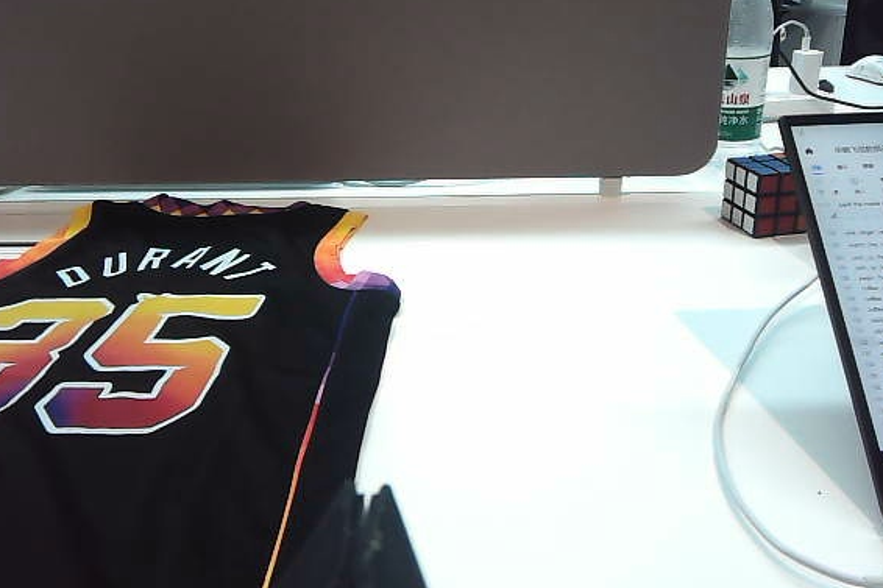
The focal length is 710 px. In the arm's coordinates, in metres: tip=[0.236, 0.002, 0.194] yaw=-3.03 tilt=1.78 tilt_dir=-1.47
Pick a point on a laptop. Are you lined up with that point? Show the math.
Laptop: at (875, 318)
Spot straight below the gripper: below the picture
Error right in the picture ≈ 0.215 m
Error up in the picture ≈ 0.242 m
Picture right, in the arm's axes = (cos(yaw), sin(yaw)) = (cos(-3.03), sin(-3.03)) = (-0.994, -0.111)
Picture up, in the arm's axes = (-sin(yaw), cos(yaw)) = (0.111, -0.994)
Move = error right × picture right + error up × picture up = 0.215 × (-0.994, -0.111) + 0.242 × (0.111, -0.994) = (-0.187, -0.264) m
New position = tip + move = (0.236, 0.002) + (-0.187, -0.264) = (0.049, -0.262) m
Length of the move = √((-0.187)² + (-0.264)²) = 0.324 m
Lined up (within 0.02 m)? 0.324 ≥ 0.02, so no
